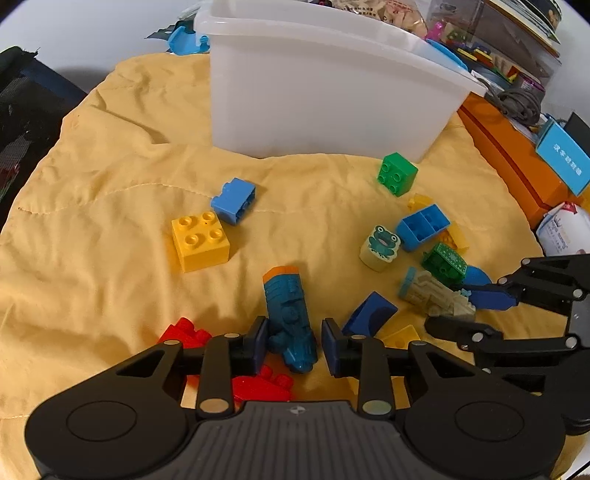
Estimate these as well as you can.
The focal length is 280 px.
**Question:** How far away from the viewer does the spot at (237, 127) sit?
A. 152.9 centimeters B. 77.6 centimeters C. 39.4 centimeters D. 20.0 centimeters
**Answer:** D

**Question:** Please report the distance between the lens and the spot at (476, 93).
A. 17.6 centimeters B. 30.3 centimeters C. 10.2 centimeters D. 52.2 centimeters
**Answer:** A

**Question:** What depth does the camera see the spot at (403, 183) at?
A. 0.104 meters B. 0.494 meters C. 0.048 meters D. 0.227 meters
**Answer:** D

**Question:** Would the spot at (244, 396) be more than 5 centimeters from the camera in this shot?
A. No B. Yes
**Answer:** B

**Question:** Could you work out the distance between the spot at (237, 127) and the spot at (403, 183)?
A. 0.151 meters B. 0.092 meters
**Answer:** A

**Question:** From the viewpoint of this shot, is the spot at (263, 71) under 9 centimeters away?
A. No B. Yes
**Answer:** A

